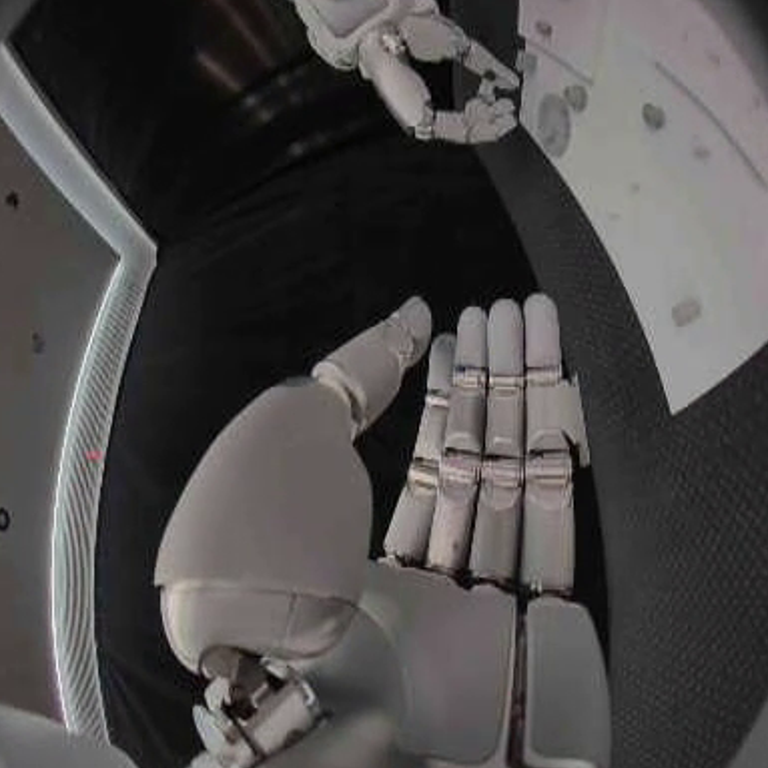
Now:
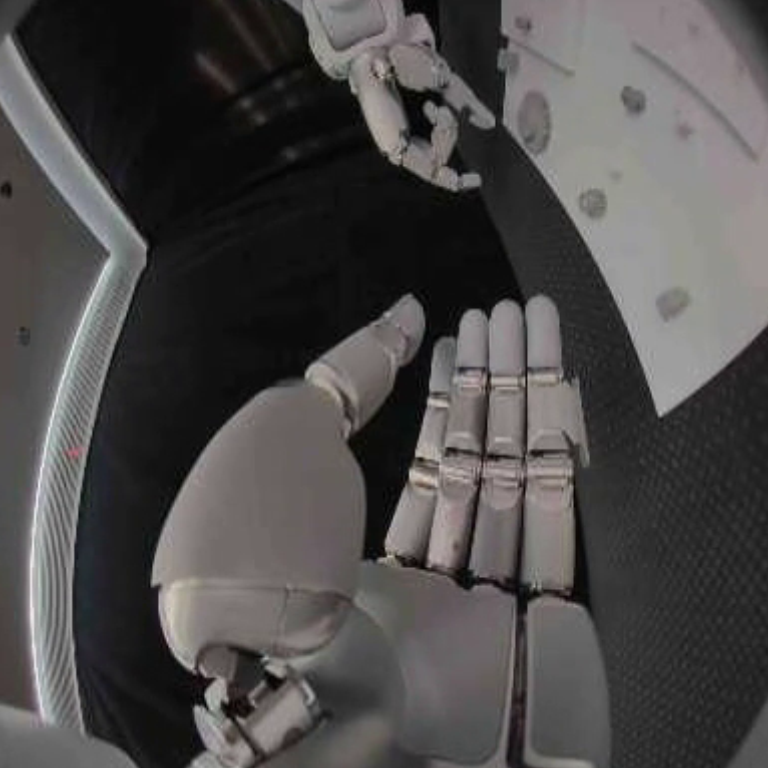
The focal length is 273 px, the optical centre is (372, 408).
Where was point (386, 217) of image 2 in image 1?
[396, 212]
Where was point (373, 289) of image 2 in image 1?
[387, 285]
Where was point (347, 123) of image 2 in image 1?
[354, 116]
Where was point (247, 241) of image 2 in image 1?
[257, 239]
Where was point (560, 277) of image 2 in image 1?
[578, 277]
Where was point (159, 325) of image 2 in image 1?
[171, 326]
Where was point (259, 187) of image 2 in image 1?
[267, 184]
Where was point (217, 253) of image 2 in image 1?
[227, 252]
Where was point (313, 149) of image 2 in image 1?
[321, 145]
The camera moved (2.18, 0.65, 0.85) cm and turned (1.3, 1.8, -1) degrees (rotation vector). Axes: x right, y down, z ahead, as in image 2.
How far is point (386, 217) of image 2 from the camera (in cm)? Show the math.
In image 1: (396, 212)
Lens distortion: too large to triangulate
Depth ≈ 98.0 cm
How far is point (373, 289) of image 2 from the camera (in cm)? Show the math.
In image 1: (387, 285)
Lens distortion: too large to triangulate
Depth ≈ 85.8 cm
